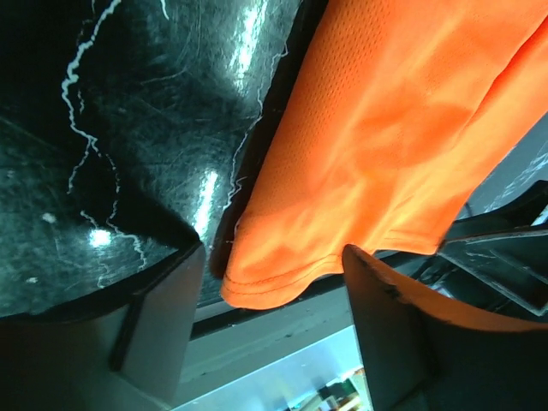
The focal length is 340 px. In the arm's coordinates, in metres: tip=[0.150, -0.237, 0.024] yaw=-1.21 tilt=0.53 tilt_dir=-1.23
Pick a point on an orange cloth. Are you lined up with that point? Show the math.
Orange cloth: at (415, 94)
Where the gripper would land: (265, 244)
Gap right in the image ≈ 0.073 m
Gap up in the image ≈ 0.053 m
Image right, in the arm's axes = (cos(yaw), sin(yaw)) = (cos(-1.21), sin(-1.21)) = (0.353, -0.936)
Image up, in the arm's axes = (-sin(yaw), cos(yaw)) = (0.936, 0.353)
Move = gap right × image right + gap up × image up = 0.073 × (0.353, -0.936) + 0.053 × (0.936, 0.353) = (0.075, -0.050) m
Target = tip + move = (0.150, -0.237) + (0.075, -0.050) = (0.225, -0.287) m
Distance to move = √(0.075² + (-0.050)²) = 0.090 m
Lined up (within 0.02 m)? 0.090 ≥ 0.02, so no
